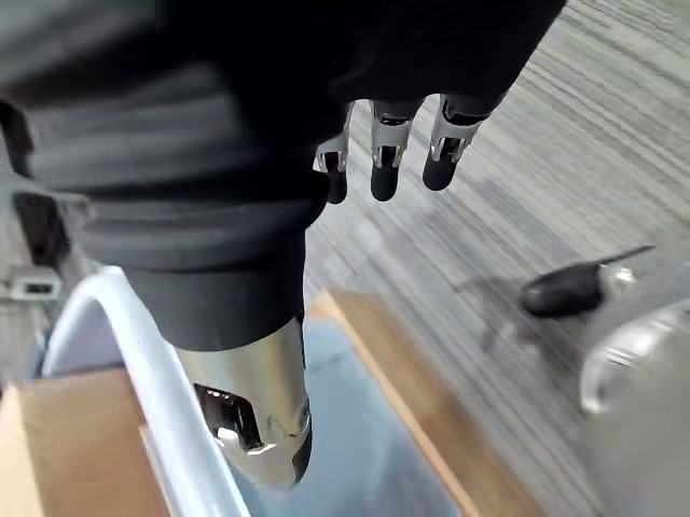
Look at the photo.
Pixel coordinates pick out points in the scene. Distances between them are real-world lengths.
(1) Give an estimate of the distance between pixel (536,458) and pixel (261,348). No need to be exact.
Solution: about 628 millimetres
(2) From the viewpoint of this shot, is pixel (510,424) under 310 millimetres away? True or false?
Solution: false
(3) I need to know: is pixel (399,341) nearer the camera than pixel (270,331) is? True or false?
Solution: false
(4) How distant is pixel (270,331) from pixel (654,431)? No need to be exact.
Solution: about 228 millimetres
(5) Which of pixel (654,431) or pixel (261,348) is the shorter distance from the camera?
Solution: pixel (261,348)
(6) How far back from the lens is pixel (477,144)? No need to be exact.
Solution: about 594 millimetres
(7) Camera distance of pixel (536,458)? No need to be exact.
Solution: about 518 millimetres
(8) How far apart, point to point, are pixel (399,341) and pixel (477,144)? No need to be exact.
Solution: about 392 millimetres
